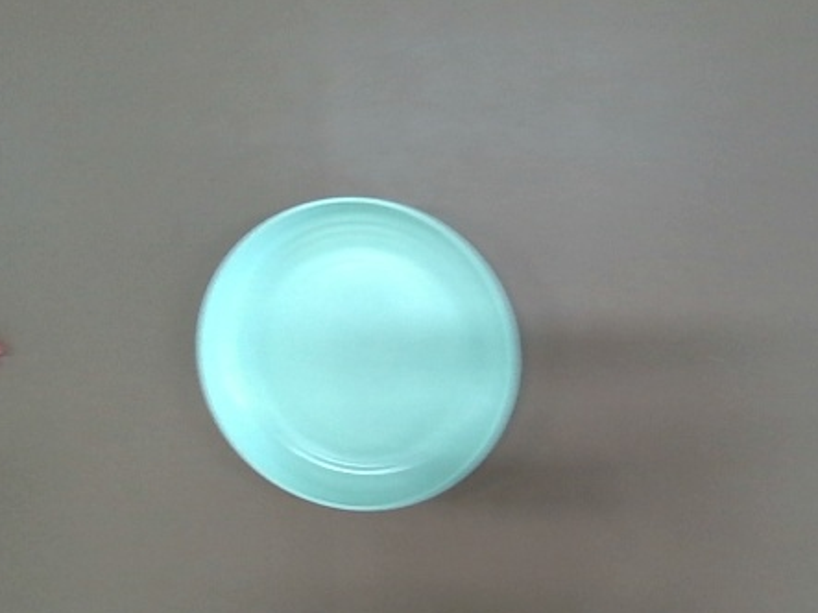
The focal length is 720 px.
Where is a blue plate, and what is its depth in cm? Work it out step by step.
Position in the image: (359, 351)
Endpoints: (198, 353), (519, 353)
Span in the image = 519 - 198 = 321 px
Physical span ≈ 20.0 cm
Depth = focal length * physical span / span in the image = 720 * 20.0 / 321 = 44.9 cm
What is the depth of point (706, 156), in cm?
43.0
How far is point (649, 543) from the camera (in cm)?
49.3
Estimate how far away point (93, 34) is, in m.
0.425
